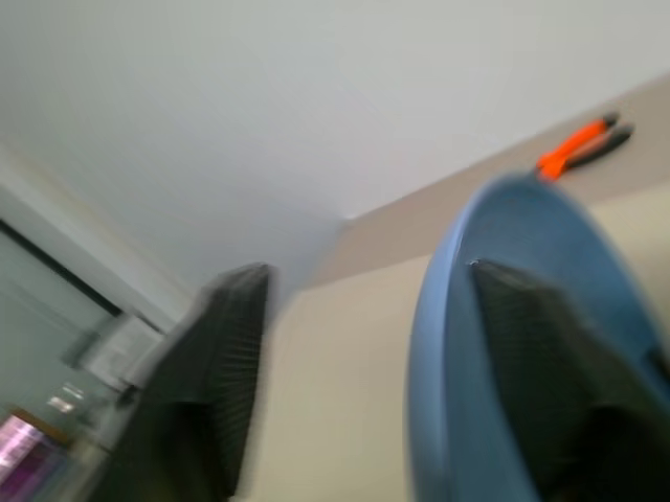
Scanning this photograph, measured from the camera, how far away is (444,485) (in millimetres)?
79

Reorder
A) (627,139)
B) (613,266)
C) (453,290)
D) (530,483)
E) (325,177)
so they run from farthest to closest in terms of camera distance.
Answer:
(325,177), (627,139), (613,266), (453,290), (530,483)

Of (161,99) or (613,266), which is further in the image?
(161,99)

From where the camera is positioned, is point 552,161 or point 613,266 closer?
point 613,266

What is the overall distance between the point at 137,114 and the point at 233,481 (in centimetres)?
94.9

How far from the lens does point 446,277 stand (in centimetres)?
10.0

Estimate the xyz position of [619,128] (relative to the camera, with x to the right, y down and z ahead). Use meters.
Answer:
(0.289, -0.123, 0.407)

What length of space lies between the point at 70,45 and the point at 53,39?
0.04 meters

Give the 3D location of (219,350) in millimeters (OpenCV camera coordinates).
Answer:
(-18, 16, 67)

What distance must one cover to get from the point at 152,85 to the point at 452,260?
2.819 feet

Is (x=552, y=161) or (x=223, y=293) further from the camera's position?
(x=552, y=161)

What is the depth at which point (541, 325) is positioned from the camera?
73 millimetres

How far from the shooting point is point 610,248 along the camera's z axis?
184mm

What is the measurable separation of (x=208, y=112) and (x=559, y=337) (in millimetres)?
826

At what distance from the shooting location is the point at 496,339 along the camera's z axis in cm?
8.5

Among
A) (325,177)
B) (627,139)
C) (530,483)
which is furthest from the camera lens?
(325,177)

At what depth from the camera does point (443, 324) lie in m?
0.09

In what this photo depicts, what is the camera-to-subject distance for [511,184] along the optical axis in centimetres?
14.3

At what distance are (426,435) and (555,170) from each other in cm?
43.6

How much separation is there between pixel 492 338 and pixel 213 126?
2.675 feet

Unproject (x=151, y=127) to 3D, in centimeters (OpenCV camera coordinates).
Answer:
(-38.4, -26.6, 88.1)

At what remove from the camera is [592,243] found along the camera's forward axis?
0.586 feet

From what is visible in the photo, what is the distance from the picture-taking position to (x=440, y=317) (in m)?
0.10
